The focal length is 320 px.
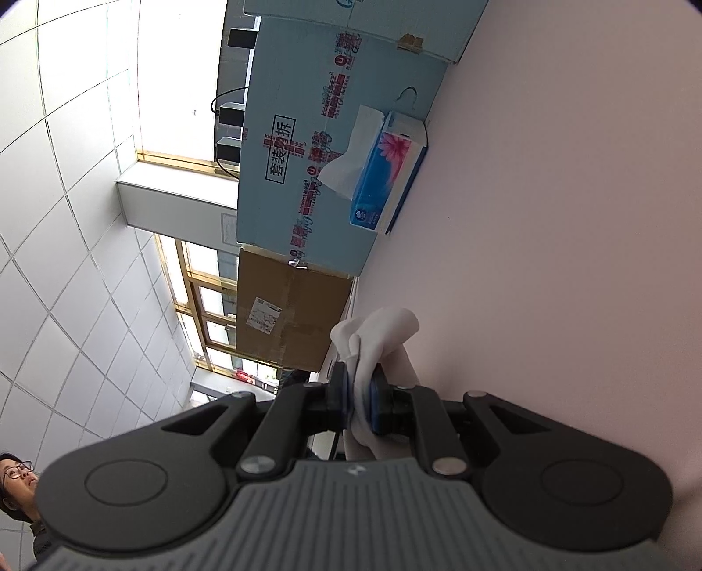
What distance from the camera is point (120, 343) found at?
2.820 metres

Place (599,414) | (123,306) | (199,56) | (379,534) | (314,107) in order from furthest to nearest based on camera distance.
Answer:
(123,306)
(199,56)
(314,107)
(599,414)
(379,534)

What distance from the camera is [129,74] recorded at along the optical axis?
5.630 feet

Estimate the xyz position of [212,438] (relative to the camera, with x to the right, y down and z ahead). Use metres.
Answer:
(-0.031, 0.033, 0.062)

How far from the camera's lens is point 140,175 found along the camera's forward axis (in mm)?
2291

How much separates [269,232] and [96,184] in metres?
2.367

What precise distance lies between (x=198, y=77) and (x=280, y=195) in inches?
120.49

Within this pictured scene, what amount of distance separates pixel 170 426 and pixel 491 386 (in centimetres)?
12.2

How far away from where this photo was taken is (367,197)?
0.436 meters

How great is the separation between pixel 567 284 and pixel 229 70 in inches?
150.07

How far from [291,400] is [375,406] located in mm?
25

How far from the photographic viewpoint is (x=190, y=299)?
399.1 cm

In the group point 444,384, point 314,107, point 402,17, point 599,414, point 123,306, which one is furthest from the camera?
point 123,306

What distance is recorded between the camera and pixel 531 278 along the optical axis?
0.121 metres

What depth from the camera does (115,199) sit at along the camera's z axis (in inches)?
87.51

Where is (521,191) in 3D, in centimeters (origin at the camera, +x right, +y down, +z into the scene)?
(8.4, -5.0, 14.3)

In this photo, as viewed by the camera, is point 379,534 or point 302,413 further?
point 302,413

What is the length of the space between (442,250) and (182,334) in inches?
200.78

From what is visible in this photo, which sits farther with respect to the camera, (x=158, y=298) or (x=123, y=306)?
(x=158, y=298)

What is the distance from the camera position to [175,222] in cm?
247.0

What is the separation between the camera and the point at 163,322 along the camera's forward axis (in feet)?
12.536

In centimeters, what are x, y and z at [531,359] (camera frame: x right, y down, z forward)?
(6.7, 2.5, 10.8)

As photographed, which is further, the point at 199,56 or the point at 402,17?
the point at 199,56
